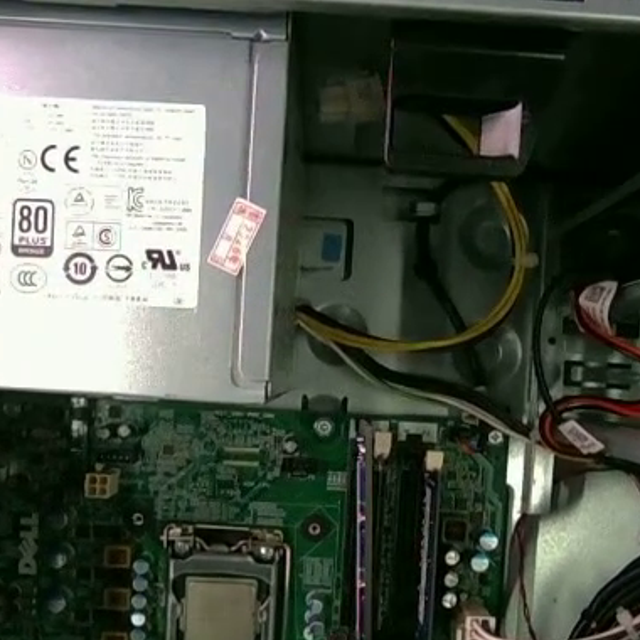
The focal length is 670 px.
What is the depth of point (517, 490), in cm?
29.3
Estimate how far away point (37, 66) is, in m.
0.137
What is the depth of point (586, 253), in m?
0.265
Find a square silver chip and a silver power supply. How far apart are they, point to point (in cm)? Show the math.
Square silver chip: pixel (221, 617), depth ~ 27.8 cm
Silver power supply: pixel (26, 204), depth ~ 13.8 cm
Gap across the image ~ 13.4 cm
Depth gap = 27.8 - 13.8 = 14.0 cm
Total distance = sqrt(gap across the image**2 + depth gap**2) = sqrt(13.4**2 + 14.0**2) = 19.4 cm
